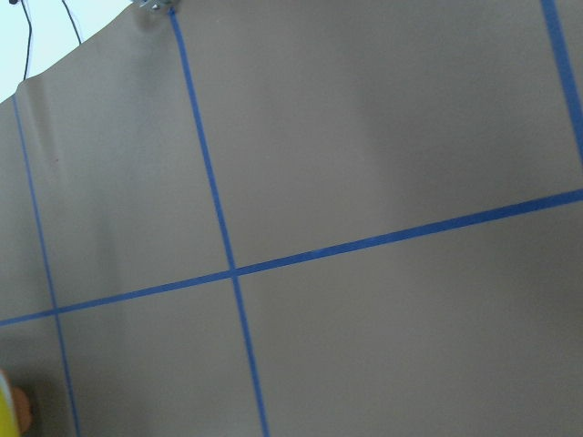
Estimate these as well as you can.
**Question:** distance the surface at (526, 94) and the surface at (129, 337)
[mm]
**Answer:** 614 mm

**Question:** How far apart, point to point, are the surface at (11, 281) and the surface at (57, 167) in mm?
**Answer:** 267 mm

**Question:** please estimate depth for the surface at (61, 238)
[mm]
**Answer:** 718 mm

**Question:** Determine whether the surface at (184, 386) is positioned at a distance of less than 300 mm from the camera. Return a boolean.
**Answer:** false

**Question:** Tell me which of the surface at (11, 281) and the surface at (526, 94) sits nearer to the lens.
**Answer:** the surface at (526, 94)

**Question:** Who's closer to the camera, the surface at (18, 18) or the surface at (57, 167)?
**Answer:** the surface at (57, 167)

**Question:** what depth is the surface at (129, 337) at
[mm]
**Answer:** 652 mm

